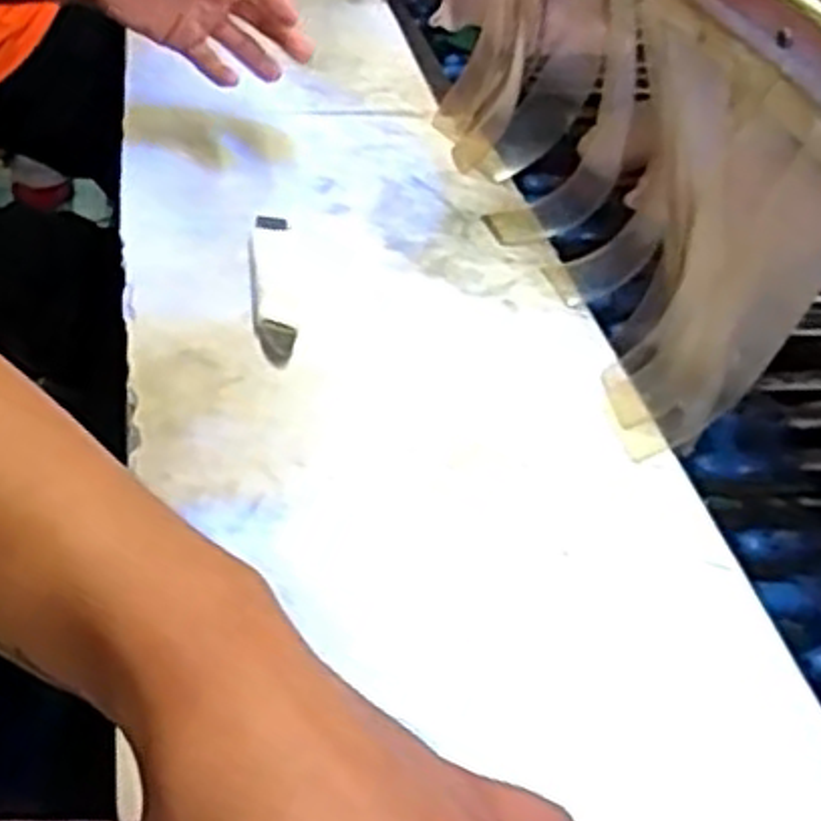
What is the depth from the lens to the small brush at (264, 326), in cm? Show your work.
Edge pixels: (264, 216), (278, 368)
True span across the line of sight ≈ 9.7 cm
Span in pixels = √((278 - 264)² + (368 - 216)²) = 153 px
Focal length ≈ 1140 px
Depth = focal length × true span / span in pixels = 1140 × 9.7 / 153 = 72.3 cm
